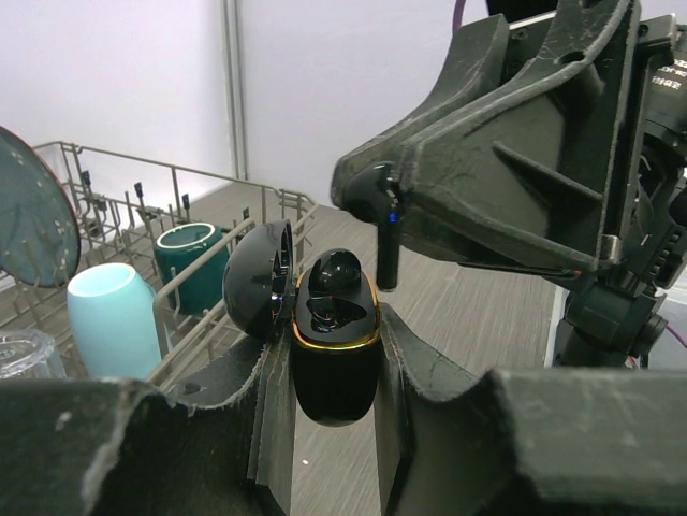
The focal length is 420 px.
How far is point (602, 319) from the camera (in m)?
0.423
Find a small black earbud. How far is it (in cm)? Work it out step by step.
Pixel: (335, 274)
Edges: (311, 272), (360, 272)
Size in pixels = 360 - 311 = 49 px
Real size ≈ 1.4 cm
Depth = focal length · real size / size in pixels = 420 · 1.4 / 49 = 12.0 cm
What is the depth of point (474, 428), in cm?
4.2
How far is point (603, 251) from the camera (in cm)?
14.0
